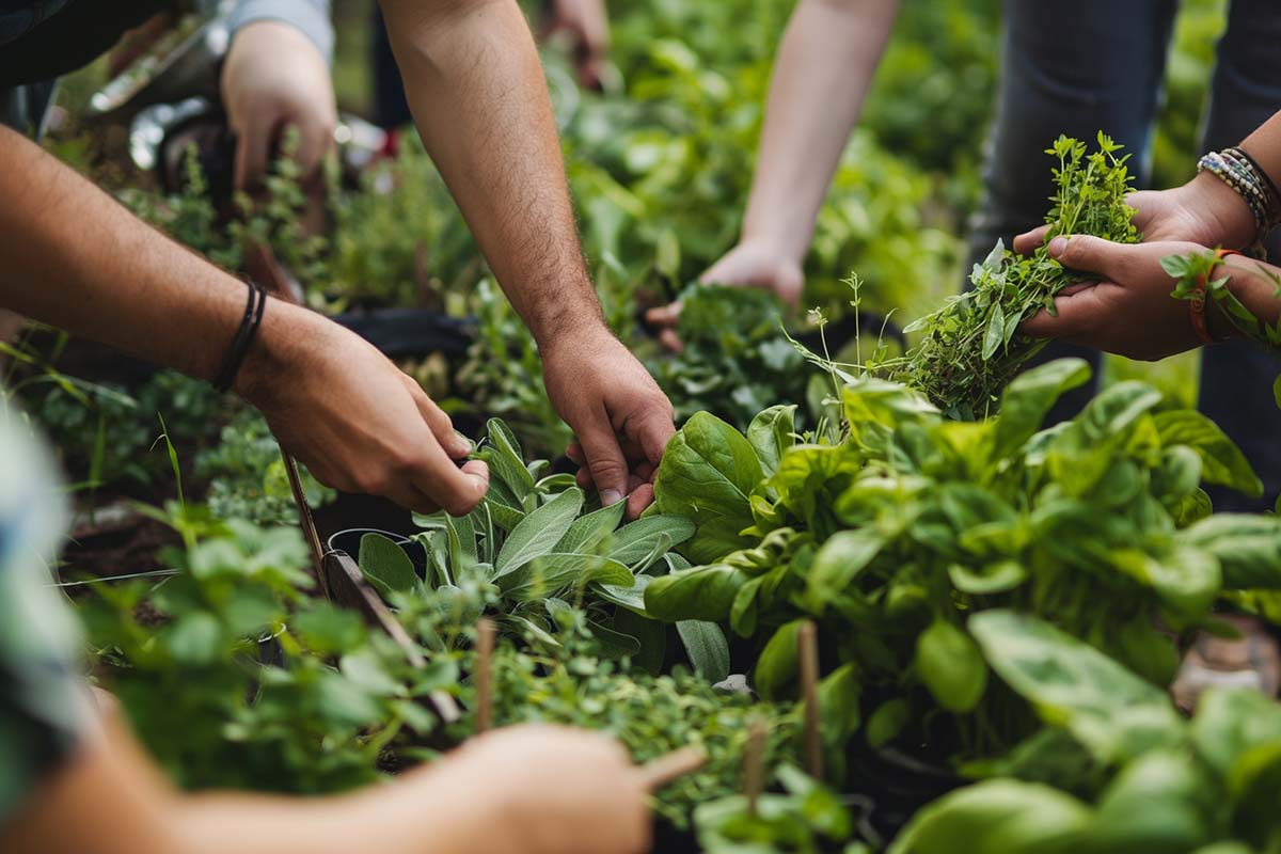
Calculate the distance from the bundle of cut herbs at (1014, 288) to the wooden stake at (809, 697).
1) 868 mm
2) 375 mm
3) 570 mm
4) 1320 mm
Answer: 2
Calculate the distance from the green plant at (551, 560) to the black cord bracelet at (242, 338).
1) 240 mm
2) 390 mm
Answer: 1
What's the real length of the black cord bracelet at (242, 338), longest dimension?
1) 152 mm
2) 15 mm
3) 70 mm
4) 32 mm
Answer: 3
